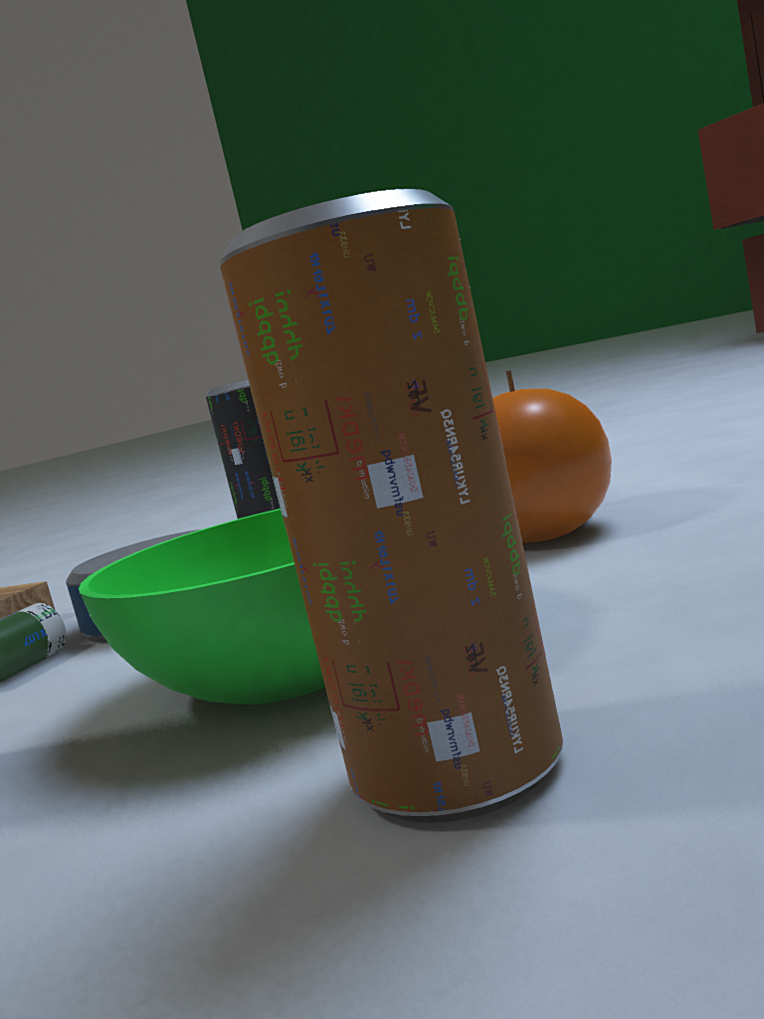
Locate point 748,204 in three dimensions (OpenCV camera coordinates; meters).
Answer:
(0.497, -0.413, 1.190)

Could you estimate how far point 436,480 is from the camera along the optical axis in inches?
7.06

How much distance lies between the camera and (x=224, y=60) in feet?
16.066

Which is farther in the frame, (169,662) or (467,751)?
(169,662)

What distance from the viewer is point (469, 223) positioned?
367.6 centimetres

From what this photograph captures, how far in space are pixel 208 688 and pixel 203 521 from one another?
52.0cm

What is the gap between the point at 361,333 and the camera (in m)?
0.173

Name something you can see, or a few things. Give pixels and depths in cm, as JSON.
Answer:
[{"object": "battery", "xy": [29, 638], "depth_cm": 40.4}]

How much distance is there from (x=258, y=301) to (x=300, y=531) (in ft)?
0.162

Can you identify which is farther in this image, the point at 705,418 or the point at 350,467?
the point at 705,418

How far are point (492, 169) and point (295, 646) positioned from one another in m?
3.537

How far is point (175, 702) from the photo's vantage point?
31.7 cm

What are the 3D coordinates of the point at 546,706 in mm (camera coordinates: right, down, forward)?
(37, 45, 200)

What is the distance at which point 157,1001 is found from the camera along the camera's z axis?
158 mm

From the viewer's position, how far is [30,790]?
0.267 metres

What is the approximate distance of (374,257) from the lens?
171mm

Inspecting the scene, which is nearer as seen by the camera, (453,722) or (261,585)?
(453,722)
